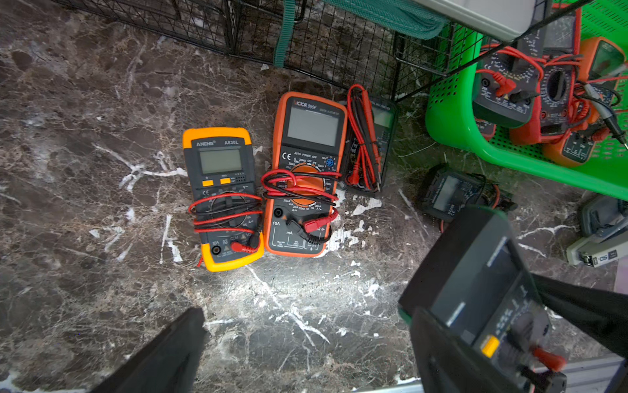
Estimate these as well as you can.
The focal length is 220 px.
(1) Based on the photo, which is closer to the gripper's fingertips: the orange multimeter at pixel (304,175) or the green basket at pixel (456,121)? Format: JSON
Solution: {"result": "orange multimeter"}
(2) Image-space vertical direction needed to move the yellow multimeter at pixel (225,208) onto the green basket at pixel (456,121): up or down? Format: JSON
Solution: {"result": "up"}
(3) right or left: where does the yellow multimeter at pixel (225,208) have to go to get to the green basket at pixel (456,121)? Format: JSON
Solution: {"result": "right"}
